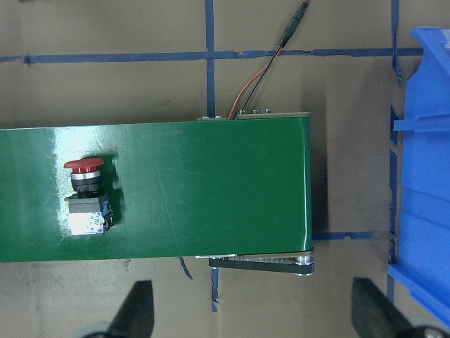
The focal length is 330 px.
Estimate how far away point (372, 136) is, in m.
0.43
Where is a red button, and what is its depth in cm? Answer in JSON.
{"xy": [83, 165], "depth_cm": 34.7}
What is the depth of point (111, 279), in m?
0.45
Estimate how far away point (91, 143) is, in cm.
36.1
